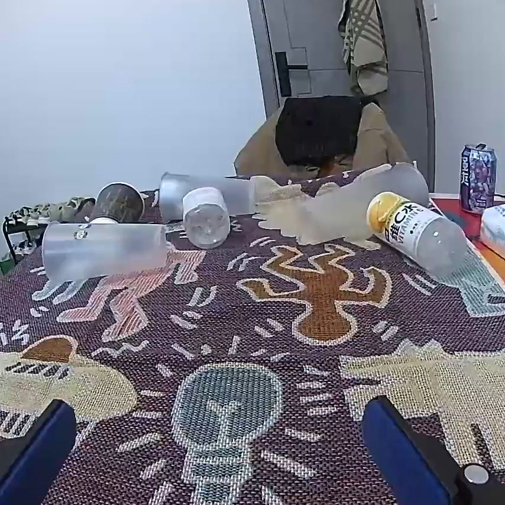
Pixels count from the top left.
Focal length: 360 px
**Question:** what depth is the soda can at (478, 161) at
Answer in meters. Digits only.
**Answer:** 0.442

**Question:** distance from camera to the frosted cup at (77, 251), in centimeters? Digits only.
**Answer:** 43.6

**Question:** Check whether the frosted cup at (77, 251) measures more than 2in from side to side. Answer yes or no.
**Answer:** Yes

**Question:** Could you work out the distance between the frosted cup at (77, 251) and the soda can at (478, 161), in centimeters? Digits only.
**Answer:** 61.7

